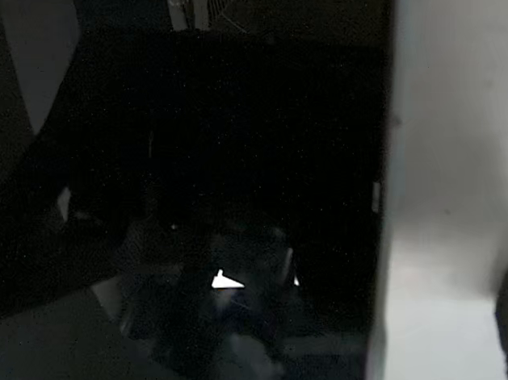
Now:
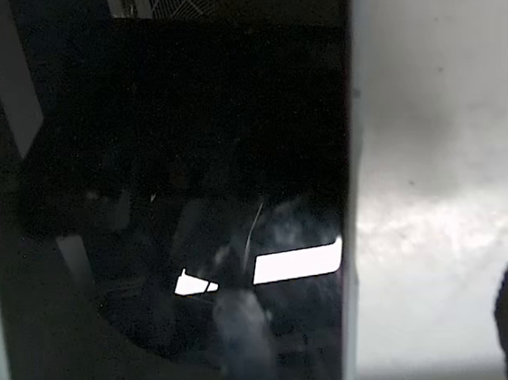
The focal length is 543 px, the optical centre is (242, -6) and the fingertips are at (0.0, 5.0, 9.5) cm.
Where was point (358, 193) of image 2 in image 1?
[392, 230]
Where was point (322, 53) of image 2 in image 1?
[359, 76]
